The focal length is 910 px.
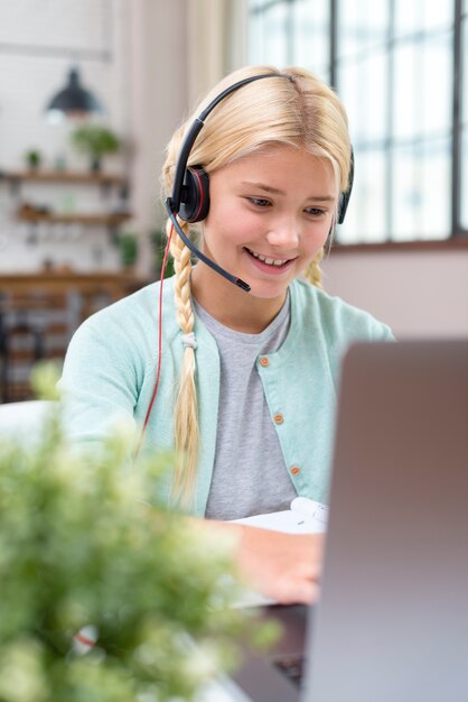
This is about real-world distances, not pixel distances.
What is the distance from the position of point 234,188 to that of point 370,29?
14.3 feet

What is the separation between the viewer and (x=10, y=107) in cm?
701

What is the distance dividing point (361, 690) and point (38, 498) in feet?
0.71

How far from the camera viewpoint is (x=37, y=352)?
19.9 feet

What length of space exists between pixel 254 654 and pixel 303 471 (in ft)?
2.28

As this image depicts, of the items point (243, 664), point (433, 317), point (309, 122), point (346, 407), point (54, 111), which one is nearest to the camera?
point (346, 407)

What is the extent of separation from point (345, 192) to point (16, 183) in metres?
6.14

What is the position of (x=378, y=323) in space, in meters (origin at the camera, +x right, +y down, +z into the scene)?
(0.22, -0.04, 1.40)

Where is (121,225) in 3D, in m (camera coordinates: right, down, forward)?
(-0.92, -1.02, 7.45)

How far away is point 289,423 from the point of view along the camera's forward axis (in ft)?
4.13

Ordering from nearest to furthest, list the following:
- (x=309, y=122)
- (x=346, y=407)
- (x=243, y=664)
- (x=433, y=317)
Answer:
(x=346, y=407)
(x=243, y=664)
(x=309, y=122)
(x=433, y=317)

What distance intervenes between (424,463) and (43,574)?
207 millimetres

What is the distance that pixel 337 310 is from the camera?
1400 mm

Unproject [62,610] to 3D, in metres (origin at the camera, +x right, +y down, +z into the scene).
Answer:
(-0.06, 0.10, 0.34)

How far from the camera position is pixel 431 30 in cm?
462

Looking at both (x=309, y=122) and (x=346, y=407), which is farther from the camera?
(x=309, y=122)

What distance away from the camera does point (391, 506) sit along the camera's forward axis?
18.0 inches

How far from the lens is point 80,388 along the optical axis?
1.10 meters

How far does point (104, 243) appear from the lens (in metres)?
7.41

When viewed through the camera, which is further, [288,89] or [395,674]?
[288,89]

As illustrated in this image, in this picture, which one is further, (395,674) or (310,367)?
(310,367)

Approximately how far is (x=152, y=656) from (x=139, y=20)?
24.0 ft

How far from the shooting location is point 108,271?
23.6 ft
